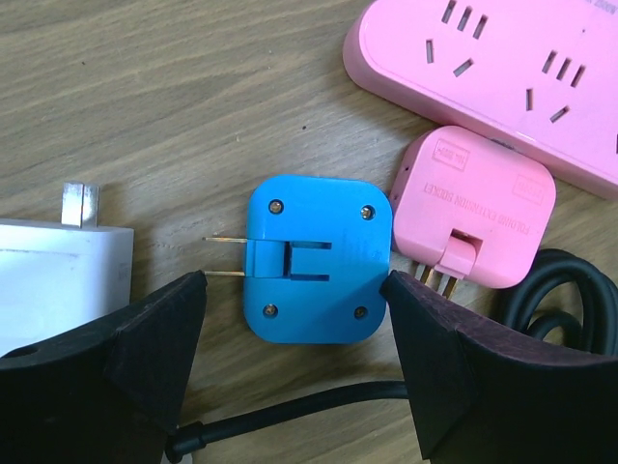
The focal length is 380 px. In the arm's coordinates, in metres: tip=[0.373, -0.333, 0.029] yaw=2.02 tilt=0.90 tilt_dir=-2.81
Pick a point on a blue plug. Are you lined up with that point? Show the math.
Blue plug: pixel (319, 232)
Going straight down, the gripper lands at: (296, 278)
Error right in the picture: about 0.008 m
Error up in the picture: about 0.018 m
Picture right, in the arm's axes = (cos(yaw), sin(yaw)) = (cos(2.02), sin(2.02)) = (-0.434, 0.901)
Picture up, in the arm's axes = (-sin(yaw), cos(yaw)) = (-0.901, -0.434)
Move = error right * picture right + error up * picture up = 0.008 * (-0.434, 0.901) + 0.018 * (-0.901, -0.434) = (-0.020, -0.001) m
New position = tip + move = (0.373, -0.333) + (-0.020, -0.001) = (0.353, -0.334) m
Length of the move = sqrt((-0.020)^2 + (-0.001)^2) = 0.02002 m
Lined up (within 0.02 m)? 0.02002 >= 0.02, so no
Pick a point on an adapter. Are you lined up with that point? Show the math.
Adapter: pixel (473, 202)
Going straight down, the gripper lands at: (296, 278)
Error right in the picture: about 0.071 m
Error up in the picture: about 0.029 m
Picture right, in the arm's axes = (cos(yaw), sin(yaw)) = (cos(2.02), sin(2.02)) = (-0.434, 0.901)
Picture up, in the arm's axes = (-sin(yaw), cos(yaw)) = (-0.901, -0.434)
Move = error right * picture right + error up * picture up = 0.071 * (-0.434, 0.901) + 0.029 * (-0.901, -0.434) = (-0.057, 0.051) m
New position = tip + move = (0.373, -0.333) + (-0.057, 0.051) = (0.316, -0.282) m
Length of the move = sqrt((-0.057)^2 + 0.051^2) = 0.076 m
Lined up (within 0.02 m)? 0.076 >= 0.02, so no
